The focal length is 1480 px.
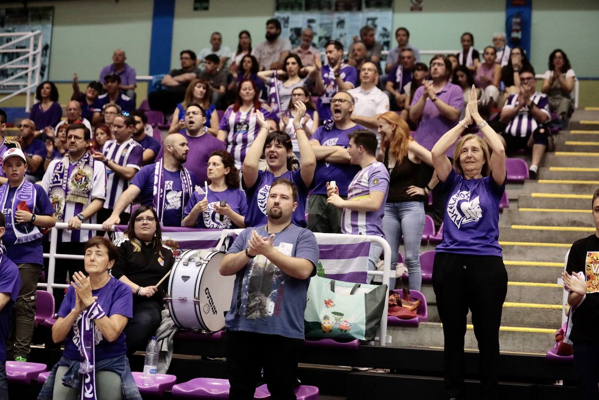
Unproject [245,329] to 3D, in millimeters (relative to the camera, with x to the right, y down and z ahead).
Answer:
(-300, 713, 8180)

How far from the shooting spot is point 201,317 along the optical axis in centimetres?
1040

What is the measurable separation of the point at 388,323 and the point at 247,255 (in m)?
3.13

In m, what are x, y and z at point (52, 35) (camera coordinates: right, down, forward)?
(-4.96, -3.31, 29.69)

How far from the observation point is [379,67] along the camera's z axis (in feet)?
71.5

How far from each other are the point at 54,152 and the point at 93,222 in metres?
5.06

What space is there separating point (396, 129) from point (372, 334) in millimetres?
2587

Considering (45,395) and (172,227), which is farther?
(172,227)

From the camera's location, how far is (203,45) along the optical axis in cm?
2797

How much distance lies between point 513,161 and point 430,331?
5650mm

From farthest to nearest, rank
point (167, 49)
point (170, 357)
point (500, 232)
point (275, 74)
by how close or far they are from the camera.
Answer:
point (167, 49) > point (275, 74) > point (500, 232) > point (170, 357)

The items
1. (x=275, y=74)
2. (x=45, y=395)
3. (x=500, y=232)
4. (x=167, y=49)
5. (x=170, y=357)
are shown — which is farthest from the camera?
(x=167, y=49)

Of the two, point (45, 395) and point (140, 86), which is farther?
point (140, 86)

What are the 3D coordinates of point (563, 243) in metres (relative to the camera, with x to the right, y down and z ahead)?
(2.49, 0.41, 13.95)

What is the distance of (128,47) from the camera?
28687 millimetres

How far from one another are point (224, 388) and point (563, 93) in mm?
10252

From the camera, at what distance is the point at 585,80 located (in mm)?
24125

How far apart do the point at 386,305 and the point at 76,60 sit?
20.0m

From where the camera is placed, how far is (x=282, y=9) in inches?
1080

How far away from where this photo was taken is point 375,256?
10953 mm

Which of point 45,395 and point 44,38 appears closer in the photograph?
point 45,395

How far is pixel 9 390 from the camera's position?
34.0 feet

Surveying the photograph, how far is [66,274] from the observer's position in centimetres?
1276
